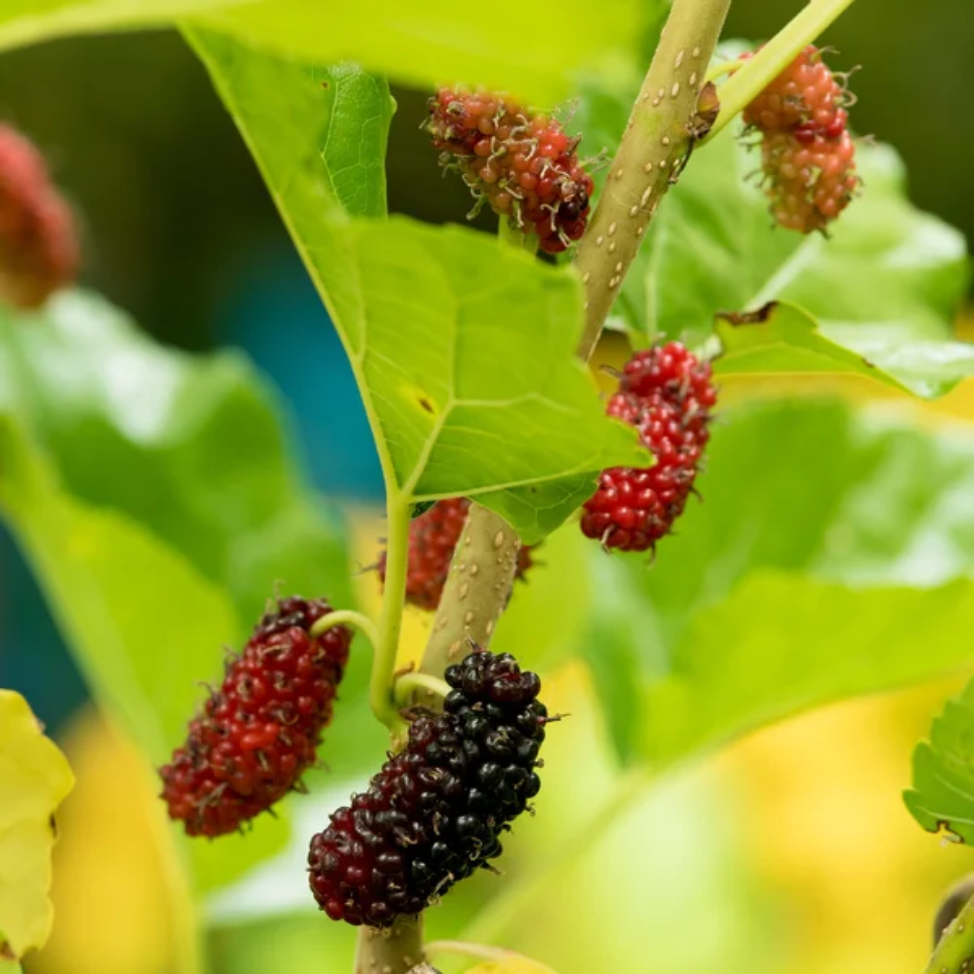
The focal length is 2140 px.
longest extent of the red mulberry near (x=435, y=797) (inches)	1.0
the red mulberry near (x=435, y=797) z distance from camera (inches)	7.0
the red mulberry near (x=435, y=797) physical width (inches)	0.5
